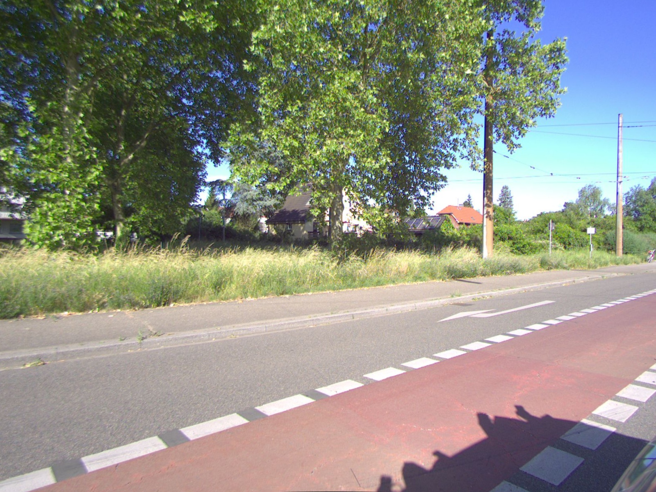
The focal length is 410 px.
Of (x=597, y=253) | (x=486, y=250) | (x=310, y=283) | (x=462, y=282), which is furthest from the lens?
(x=597, y=253)

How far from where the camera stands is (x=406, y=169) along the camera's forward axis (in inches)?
786

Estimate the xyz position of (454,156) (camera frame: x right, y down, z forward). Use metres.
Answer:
(4.67, -3.19, 14.94)

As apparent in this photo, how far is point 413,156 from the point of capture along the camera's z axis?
17743 millimetres

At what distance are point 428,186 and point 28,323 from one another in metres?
13.8

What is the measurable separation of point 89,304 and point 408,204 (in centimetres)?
1481

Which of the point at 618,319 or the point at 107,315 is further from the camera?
the point at 618,319

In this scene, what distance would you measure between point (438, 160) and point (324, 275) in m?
7.04

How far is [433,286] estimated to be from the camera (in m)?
12.3

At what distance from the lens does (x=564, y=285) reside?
1429 cm

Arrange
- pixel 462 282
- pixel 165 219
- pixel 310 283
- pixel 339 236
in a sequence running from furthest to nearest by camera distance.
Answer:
pixel 165 219 > pixel 339 236 > pixel 462 282 > pixel 310 283

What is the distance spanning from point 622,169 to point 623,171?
0.11 m

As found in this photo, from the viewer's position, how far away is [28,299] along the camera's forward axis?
715 cm

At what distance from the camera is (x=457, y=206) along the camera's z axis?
7745cm

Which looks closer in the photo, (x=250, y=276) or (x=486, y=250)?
(x=250, y=276)

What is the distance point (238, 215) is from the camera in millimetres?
53066

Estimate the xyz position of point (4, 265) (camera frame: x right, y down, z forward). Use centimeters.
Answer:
(-613, 35, 783)

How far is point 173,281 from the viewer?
8.78 meters

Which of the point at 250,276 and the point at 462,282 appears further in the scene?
the point at 462,282

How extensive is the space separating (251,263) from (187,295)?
209cm

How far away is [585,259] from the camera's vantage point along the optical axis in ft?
80.4

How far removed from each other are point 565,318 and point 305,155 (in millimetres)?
7507

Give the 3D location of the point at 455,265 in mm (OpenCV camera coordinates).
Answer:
(4624, 693, 14619)
